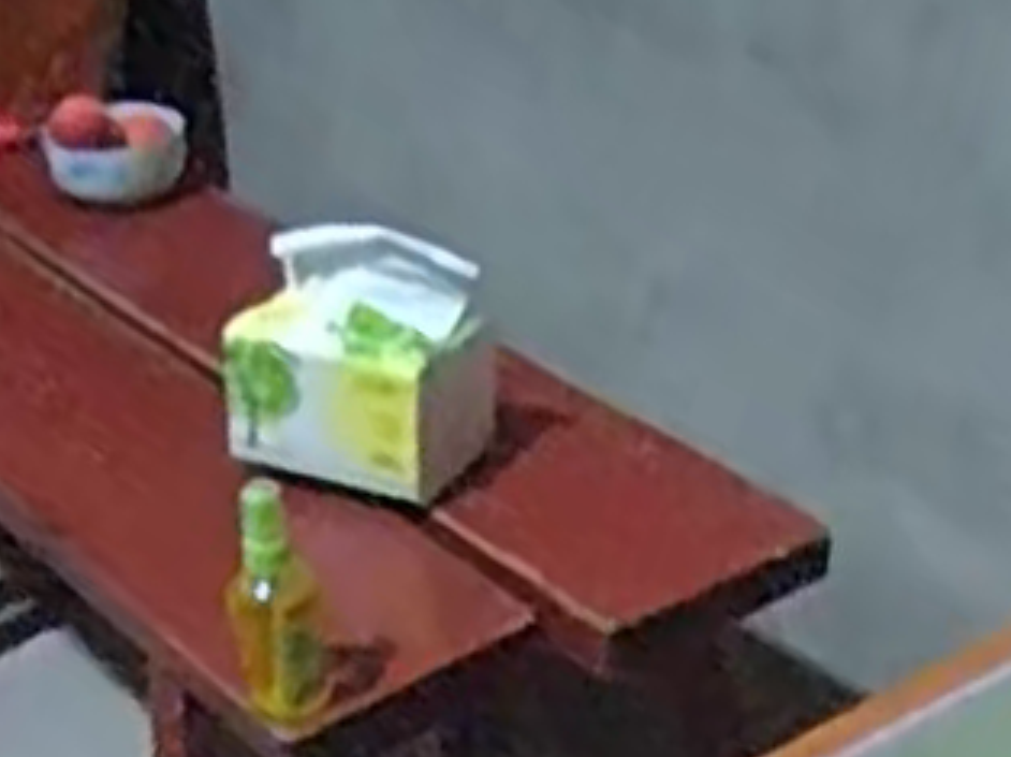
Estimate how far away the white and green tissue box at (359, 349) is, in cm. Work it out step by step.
Opposite edges: (359, 224), (359, 493)
Real size ≈ 15.3 cm
Size in the image = 493 - 224 = 269 px
Focal length ≈ 2020 px
Depth = focal length × real size / size in the image = 2020 × 15.3 / 269 = 114.9 cm
